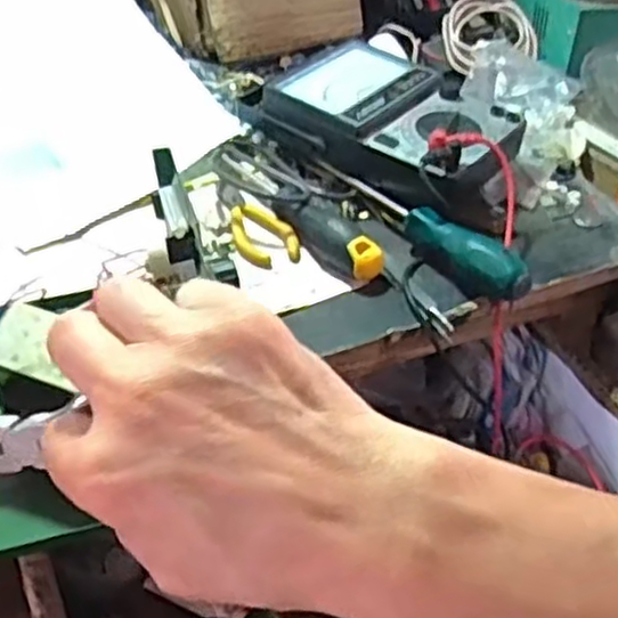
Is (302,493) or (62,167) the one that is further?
(62,167)

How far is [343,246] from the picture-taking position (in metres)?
0.52

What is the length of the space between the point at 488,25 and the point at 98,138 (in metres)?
0.37

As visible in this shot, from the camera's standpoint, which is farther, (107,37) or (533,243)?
(107,37)

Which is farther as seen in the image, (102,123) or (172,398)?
(102,123)

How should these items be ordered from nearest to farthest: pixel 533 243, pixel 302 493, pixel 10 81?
pixel 302 493 → pixel 533 243 → pixel 10 81

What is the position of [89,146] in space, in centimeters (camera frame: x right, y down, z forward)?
(-16.1, -11.9, 61.2)

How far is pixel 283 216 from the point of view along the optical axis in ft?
1.83

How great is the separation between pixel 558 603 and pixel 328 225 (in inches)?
12.50

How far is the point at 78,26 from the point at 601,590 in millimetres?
566

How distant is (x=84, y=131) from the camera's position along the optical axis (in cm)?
61.5

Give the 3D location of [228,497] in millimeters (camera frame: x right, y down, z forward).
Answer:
(-24, 57, 257)

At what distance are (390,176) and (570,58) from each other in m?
0.23

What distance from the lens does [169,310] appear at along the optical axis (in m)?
0.28

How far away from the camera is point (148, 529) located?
0.26 meters

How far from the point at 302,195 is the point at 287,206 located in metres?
0.01

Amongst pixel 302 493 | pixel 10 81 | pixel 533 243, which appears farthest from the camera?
pixel 10 81

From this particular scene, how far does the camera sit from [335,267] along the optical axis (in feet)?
1.72

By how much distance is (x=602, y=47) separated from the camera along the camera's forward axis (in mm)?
641

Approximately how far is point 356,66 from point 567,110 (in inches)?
6.90

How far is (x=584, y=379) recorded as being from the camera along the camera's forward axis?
0.58 meters

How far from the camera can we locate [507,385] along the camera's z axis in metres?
0.62

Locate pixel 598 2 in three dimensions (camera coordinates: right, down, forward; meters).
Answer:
(0.238, -0.253, 0.677)
